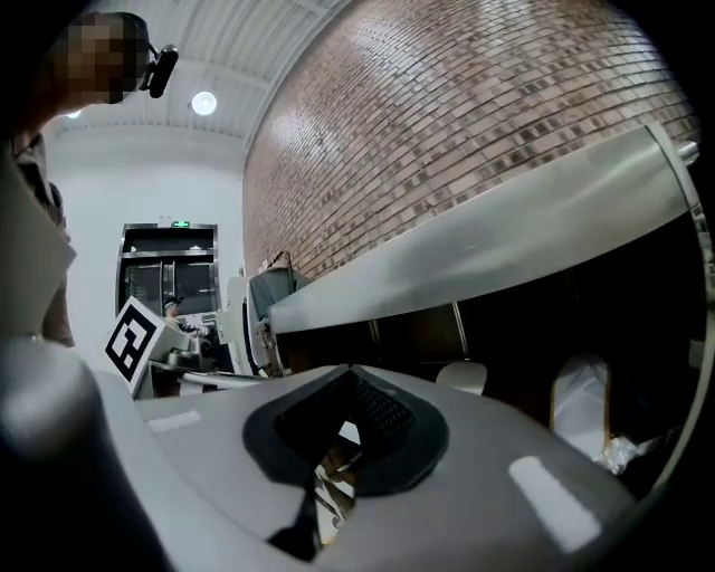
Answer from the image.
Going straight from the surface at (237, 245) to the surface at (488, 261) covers 4.05 meters.
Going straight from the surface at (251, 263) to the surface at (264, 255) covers 0.75 meters.
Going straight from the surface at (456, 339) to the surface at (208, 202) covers 4.60 meters.
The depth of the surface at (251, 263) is 2.61 meters.
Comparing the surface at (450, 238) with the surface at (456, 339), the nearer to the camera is the surface at (450, 238).
